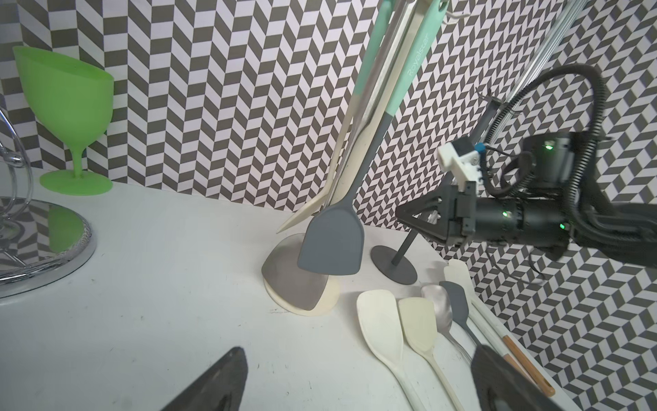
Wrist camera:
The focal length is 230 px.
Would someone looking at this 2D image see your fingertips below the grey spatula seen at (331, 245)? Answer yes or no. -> Yes
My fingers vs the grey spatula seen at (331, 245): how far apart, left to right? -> 1.9 centimeters to the left
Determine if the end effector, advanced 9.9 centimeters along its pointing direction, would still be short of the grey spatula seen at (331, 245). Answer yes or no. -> Yes
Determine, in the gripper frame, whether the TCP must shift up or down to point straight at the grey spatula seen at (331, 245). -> Down
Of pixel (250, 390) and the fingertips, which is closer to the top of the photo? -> The fingertips
